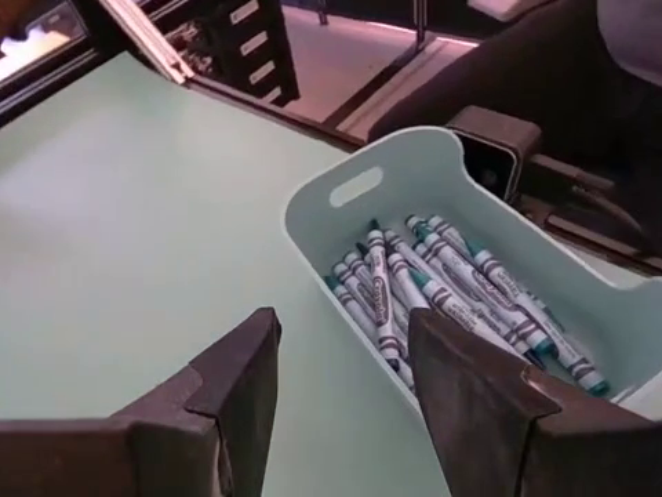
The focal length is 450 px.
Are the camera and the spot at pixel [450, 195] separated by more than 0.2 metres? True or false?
True.

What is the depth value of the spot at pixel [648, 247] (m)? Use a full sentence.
The spot at pixel [648, 247] lies at roughly 0.231 metres from the camera.

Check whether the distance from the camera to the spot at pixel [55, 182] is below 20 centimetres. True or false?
False.

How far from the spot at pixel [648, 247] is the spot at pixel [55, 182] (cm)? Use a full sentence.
A straight line from the spot at pixel [55, 182] to the spot at pixel [648, 247] would be 43.8 centimetres long.

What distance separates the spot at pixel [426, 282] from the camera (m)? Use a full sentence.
From the viewpoint of this photo, the spot at pixel [426, 282] is 0.219 metres away.

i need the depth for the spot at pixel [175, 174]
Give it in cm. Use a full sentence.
From where the picture was taken, the spot at pixel [175, 174] is about 35.4 centimetres away.

